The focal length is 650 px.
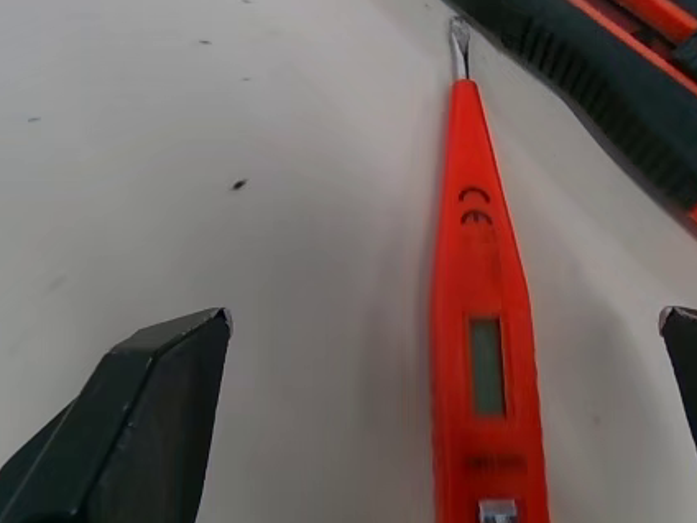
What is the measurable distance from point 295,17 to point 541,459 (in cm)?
10.2

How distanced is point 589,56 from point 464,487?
0.089 metres

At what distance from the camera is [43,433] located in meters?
0.067

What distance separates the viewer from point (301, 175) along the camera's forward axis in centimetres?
12.7

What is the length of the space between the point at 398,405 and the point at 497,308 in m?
0.023

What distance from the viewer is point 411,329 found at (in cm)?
11.4

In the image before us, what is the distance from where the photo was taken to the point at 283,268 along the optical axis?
118 mm

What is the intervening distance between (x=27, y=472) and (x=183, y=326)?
0.097 feet

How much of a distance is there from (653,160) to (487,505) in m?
0.075

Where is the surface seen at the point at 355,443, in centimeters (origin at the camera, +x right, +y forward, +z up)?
(0.1, 10.6, -3.0)

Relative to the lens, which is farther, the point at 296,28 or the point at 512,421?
the point at 296,28

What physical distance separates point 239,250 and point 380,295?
27 millimetres

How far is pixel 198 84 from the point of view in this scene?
135 mm

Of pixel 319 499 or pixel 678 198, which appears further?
pixel 678 198

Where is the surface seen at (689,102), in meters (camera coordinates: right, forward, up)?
(0.066, 0.122, 0.031)

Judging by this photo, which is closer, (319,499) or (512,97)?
(319,499)

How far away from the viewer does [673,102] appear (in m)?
0.123

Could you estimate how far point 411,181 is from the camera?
126mm

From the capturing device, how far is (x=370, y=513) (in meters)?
0.101

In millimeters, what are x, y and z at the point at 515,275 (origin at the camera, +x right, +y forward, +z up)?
(29, 110, -2)

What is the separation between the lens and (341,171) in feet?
0.416
